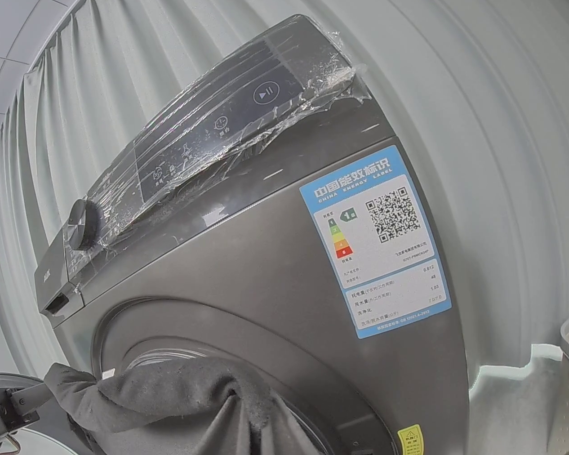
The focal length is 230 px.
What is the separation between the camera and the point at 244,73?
0.529 feet

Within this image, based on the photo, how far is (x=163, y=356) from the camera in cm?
20.8

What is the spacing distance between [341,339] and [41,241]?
158.8 cm

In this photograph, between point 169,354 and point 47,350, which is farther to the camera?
point 47,350

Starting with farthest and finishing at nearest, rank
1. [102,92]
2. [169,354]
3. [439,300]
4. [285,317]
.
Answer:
[102,92], [169,354], [285,317], [439,300]

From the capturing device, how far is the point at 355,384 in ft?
0.506

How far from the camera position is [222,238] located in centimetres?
17.4

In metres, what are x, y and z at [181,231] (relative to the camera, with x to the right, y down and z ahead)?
(-0.084, 0.002, 0.182)

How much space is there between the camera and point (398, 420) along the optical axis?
0.473 feet

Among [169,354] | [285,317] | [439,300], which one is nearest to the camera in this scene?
[439,300]

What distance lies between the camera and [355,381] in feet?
0.506

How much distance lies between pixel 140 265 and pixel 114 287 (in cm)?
6.0

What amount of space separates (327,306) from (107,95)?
1.272m

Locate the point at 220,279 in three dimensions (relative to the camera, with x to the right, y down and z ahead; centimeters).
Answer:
(-5.1, 4.1, 17.8)

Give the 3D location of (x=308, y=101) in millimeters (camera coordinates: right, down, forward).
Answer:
(16, -80, 143)

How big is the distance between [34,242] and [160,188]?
57.13 inches

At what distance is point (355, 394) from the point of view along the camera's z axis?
0.156m

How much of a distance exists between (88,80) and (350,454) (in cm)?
161.8

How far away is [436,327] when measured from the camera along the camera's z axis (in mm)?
137

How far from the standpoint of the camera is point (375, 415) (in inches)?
5.96

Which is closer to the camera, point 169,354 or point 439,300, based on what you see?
point 439,300

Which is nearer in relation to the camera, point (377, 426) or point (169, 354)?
point (377, 426)

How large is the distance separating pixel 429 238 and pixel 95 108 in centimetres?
134.7
